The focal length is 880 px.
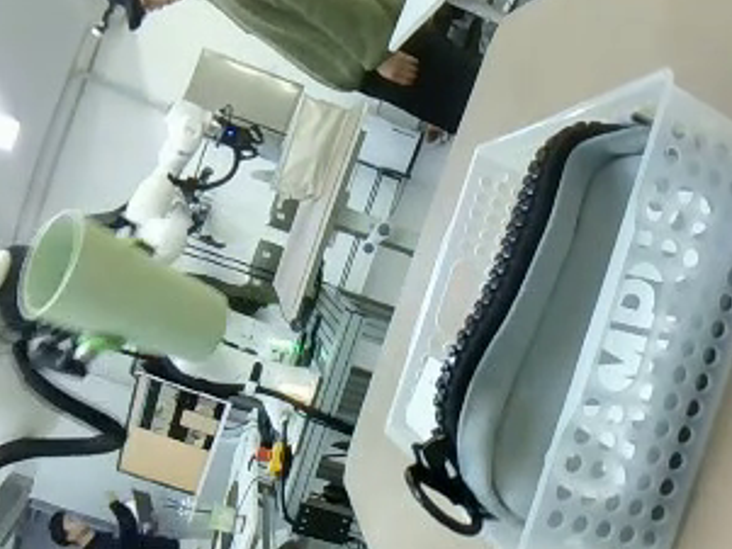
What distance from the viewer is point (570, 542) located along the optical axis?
0.340 m

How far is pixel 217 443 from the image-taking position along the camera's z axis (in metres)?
2.882

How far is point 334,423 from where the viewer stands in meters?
2.181

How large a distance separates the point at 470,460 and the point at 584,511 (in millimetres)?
54

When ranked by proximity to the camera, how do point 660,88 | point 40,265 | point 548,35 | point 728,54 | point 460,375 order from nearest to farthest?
point 660,88, point 460,375, point 728,54, point 40,265, point 548,35

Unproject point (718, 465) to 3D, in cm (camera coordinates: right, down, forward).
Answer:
(14.5, 8.0, 33.9)

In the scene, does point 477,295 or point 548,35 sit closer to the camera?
point 477,295

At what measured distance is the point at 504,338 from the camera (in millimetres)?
382

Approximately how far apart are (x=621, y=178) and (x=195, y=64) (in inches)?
206.85

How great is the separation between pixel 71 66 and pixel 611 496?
17.664ft

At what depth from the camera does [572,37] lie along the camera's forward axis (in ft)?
2.423

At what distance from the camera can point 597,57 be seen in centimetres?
65.9

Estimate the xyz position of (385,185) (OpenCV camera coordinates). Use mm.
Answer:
(97, -470, 4648)

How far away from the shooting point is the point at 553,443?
0.337 m

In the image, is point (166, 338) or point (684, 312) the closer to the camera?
point (684, 312)

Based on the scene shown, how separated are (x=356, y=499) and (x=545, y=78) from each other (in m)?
0.484

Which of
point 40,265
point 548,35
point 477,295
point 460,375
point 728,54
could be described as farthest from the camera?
point 548,35

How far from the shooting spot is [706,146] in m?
0.344

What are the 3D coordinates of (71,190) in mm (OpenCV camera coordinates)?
(-1899, -542, 5441)

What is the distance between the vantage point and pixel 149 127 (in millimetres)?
5428

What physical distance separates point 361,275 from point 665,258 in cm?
292.5

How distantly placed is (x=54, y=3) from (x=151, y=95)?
42.58 inches
